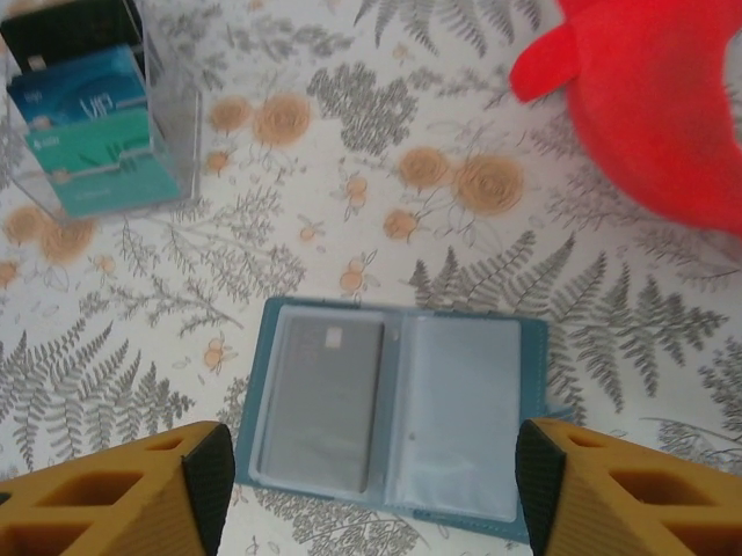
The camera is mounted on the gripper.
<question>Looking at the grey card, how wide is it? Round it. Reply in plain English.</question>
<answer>About 6 centimeters.</answer>
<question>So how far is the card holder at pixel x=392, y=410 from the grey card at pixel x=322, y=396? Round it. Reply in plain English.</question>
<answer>Roughly 4 centimeters in a straight line.</answer>
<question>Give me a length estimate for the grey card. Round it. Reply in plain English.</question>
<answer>Approximately 9 centimeters.</answer>
